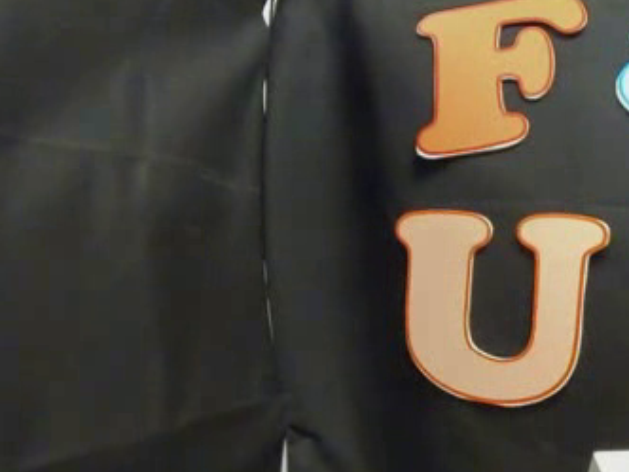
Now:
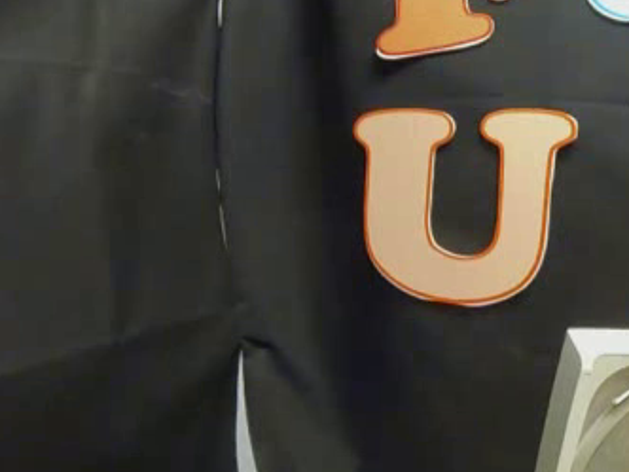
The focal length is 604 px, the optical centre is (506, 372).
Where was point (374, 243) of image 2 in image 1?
[415, 344]
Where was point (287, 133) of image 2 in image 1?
[330, 226]
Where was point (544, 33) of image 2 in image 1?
[577, 133]
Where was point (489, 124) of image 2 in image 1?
[525, 228]
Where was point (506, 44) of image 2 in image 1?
[540, 145]
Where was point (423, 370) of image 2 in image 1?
[461, 461]
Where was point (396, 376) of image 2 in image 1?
[435, 466]
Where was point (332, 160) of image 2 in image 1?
[374, 253]
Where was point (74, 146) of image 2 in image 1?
[127, 238]
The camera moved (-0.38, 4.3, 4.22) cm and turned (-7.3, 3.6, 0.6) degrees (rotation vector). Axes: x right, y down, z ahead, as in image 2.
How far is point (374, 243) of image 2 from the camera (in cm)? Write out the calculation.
Same point in image 1: (415, 344)
Lens distortion: too large to triangulate
Depth ≈ 87.5 cm
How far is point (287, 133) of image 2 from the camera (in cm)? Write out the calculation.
Same point in image 1: (330, 226)
Lens distortion: too large to triangulate
Depth ≈ 86.6 cm
